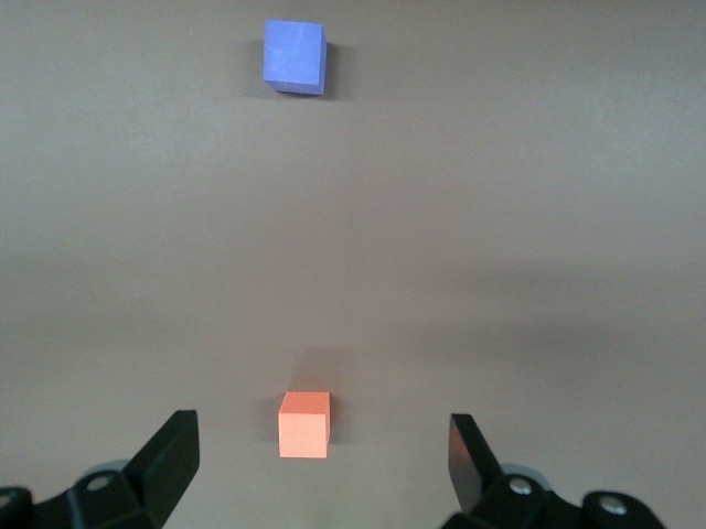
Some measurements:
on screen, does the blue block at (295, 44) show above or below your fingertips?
above
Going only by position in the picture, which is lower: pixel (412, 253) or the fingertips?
the fingertips
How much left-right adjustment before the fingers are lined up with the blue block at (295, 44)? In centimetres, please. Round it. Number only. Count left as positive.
5
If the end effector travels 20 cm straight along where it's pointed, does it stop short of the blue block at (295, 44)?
yes
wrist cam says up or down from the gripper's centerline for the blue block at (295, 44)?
up
